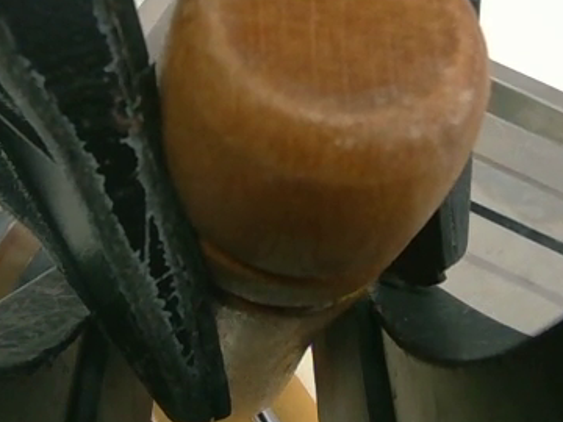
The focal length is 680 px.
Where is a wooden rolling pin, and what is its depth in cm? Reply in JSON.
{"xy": [326, 64], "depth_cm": 5.0}
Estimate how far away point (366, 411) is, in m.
0.079
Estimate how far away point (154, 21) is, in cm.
29.3
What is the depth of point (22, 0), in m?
0.046
